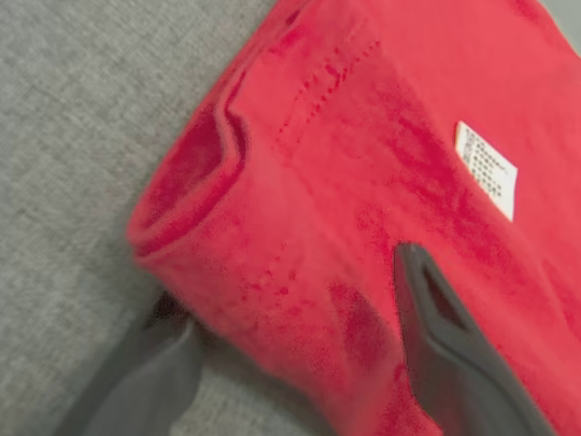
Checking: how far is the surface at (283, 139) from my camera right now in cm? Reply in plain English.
Roughly 11.6 cm.

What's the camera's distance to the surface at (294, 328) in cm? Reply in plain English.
It's about 9.3 cm away.

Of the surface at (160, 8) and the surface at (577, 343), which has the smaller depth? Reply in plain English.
The surface at (160, 8) is nearer the lens.

